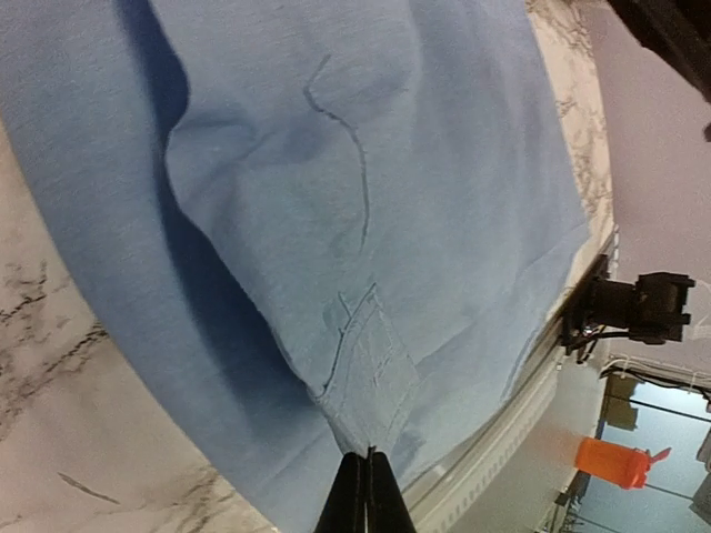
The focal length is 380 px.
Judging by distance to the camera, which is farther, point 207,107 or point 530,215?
point 530,215

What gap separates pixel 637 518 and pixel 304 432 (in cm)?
380.9

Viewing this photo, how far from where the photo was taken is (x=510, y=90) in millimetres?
261

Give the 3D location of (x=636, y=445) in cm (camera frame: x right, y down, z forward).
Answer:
(209.2, 131.4, 213.2)

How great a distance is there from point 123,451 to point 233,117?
0.444 ft

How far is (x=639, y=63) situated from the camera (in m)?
0.41

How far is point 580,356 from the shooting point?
1.559 ft

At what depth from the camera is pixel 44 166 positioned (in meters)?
0.09

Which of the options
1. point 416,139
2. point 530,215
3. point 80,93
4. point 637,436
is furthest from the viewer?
point 637,436

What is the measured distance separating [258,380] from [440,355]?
0.407 ft

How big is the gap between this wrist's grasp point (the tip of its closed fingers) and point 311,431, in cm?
8.5

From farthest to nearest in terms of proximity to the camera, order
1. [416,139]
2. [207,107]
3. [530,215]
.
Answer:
[530,215] → [416,139] → [207,107]

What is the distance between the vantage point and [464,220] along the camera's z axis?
0.23 metres

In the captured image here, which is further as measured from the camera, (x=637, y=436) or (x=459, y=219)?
(x=637, y=436)

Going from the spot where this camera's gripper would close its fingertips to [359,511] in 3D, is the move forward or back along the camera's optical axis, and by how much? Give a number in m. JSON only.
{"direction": "back", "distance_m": 0.026}

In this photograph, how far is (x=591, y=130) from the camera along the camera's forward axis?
41.9cm

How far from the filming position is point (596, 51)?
1.435 ft

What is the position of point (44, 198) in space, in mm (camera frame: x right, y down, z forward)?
(-101, -24, 88)

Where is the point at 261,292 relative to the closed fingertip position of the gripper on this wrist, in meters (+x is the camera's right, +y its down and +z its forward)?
(-0.039, -0.046, 0.046)

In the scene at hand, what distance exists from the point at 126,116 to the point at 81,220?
3.8 cm

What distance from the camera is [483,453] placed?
0.30 m

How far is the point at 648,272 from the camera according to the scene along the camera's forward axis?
21.64 inches

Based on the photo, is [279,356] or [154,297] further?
[279,356]

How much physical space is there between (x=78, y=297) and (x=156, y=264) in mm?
31

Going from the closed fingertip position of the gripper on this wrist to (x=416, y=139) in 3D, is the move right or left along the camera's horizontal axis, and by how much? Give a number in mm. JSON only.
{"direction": "right", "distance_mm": 28}

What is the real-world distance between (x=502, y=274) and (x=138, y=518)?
27.7 centimetres

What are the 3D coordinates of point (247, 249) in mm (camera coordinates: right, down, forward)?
(-43, -9, 134)
